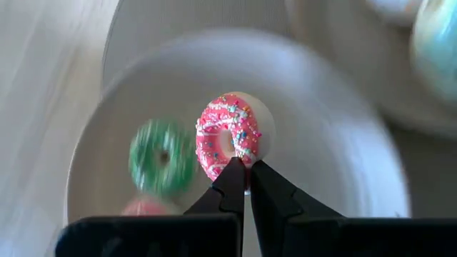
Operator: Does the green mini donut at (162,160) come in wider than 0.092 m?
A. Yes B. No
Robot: B
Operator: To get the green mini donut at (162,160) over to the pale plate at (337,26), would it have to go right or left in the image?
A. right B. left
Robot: A
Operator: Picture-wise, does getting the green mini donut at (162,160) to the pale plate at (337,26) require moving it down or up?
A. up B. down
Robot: A
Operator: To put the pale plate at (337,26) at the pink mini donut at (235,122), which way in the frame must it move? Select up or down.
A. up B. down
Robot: B
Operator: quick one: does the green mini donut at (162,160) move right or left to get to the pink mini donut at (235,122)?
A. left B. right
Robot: B
